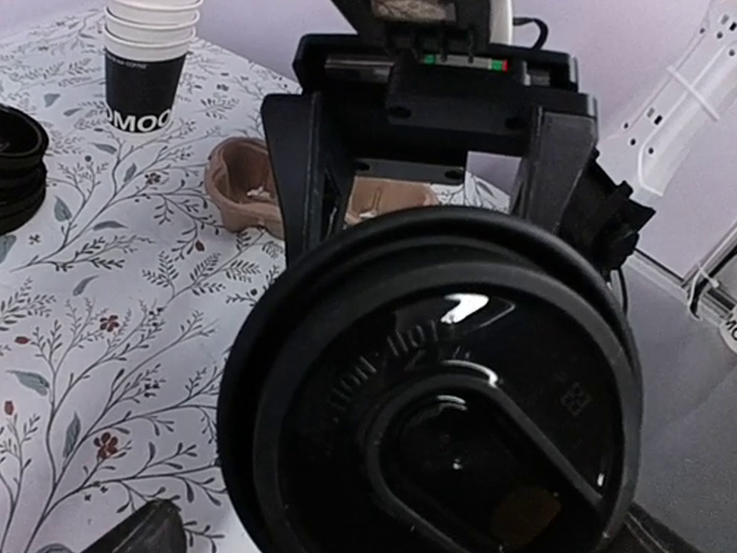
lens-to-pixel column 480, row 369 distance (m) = 0.084
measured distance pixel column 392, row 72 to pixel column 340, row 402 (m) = 0.119
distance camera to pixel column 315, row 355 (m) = 0.081
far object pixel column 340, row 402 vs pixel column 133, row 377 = pixel column 133, row 377
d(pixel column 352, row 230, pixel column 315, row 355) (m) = 0.024
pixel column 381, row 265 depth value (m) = 0.086
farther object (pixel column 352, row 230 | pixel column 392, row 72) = pixel column 392, row 72
